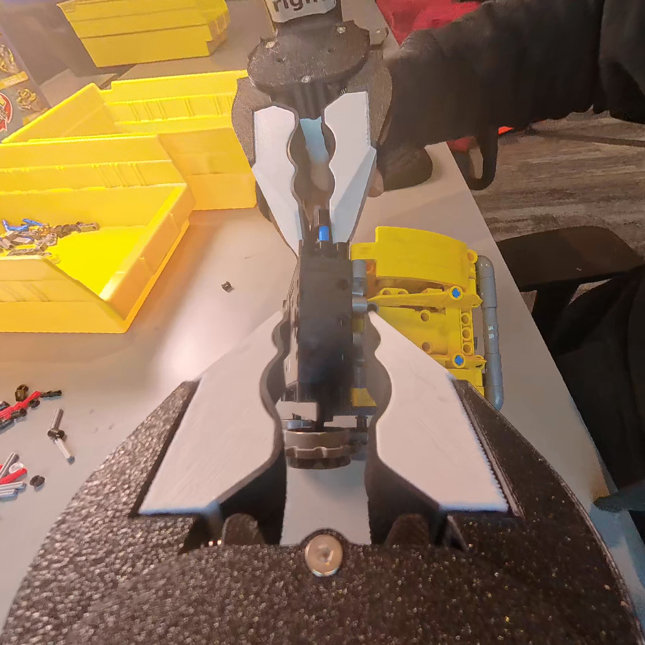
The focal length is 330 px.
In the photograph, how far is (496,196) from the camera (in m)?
1.68

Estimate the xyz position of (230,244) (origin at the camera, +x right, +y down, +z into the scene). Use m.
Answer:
(-0.111, -0.093, 0.413)

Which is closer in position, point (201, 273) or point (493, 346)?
point (493, 346)

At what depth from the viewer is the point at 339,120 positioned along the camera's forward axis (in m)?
0.19

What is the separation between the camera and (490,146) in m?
0.93

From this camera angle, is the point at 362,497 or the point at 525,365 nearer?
the point at 362,497

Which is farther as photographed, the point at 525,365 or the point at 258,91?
the point at 525,365

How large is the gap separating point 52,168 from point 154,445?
1.617 feet

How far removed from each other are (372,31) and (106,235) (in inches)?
28.30

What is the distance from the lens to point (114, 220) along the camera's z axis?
45.9cm

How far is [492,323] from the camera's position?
164mm

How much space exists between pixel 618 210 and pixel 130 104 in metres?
1.94

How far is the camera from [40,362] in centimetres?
31.8

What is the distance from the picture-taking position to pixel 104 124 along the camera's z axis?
56.2 centimetres

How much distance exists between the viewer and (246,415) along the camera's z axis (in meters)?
0.08

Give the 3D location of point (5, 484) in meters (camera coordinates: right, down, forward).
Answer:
(-0.230, 0.120, 0.238)

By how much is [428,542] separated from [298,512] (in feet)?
0.58

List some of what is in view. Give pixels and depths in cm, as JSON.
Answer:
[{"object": "grey worktop", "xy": [205, 337], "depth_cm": 31.7}, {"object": "grey tube", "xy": [489, 325], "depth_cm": 16.5}, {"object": "blue pin", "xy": [323, 233], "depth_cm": 15.7}, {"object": "dark grey gear", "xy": [317, 442], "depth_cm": 13.3}]
